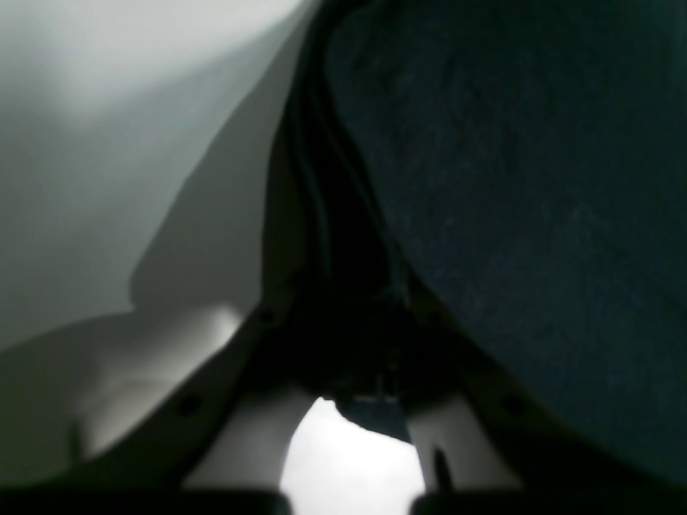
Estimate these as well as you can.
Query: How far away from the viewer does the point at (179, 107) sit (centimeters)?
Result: approximately 11.4 cm
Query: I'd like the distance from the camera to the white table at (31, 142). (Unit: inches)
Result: approximately 4.0 in
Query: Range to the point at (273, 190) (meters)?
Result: approximately 0.116 m
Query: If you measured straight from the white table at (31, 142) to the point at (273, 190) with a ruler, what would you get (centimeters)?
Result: approximately 6.2 cm
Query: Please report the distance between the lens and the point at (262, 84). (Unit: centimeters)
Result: approximately 12.2 cm
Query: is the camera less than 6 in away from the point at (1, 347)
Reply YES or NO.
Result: YES
